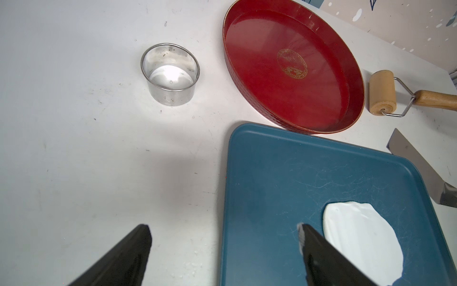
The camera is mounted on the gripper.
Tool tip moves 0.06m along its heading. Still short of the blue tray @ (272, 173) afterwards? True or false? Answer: True.
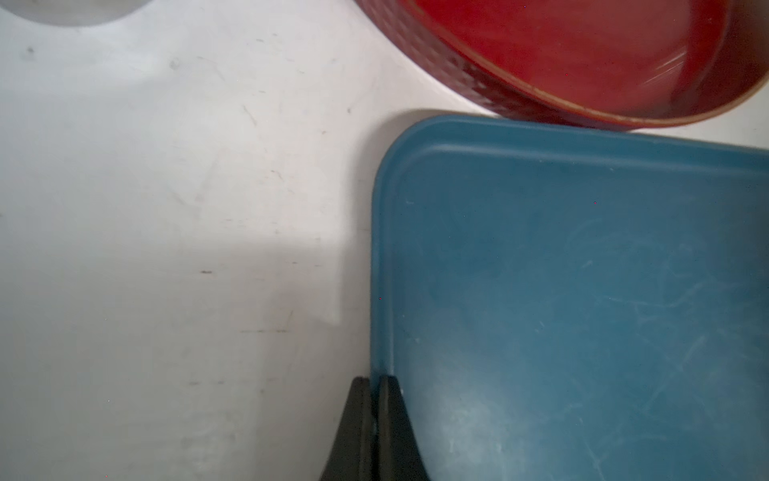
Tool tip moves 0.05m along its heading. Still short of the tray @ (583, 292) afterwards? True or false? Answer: False.
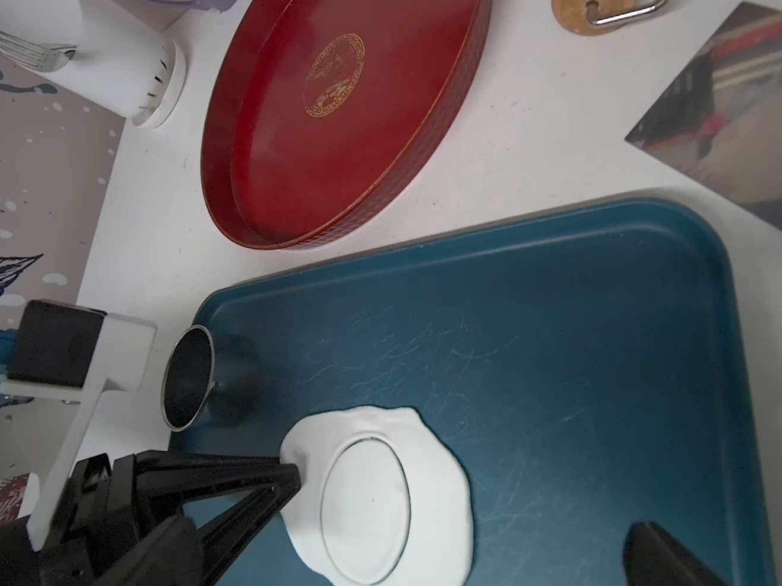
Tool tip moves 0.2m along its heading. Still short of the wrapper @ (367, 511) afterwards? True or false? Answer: False.
